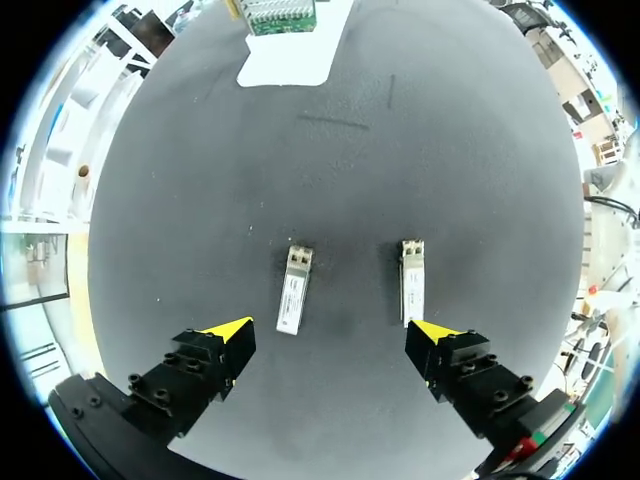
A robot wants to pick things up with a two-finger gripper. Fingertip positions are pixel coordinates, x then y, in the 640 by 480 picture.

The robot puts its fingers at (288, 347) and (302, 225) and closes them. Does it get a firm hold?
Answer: Yes

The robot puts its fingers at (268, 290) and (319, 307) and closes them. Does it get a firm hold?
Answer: Yes

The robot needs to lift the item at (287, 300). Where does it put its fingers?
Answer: [[268, 284], [323, 297]]

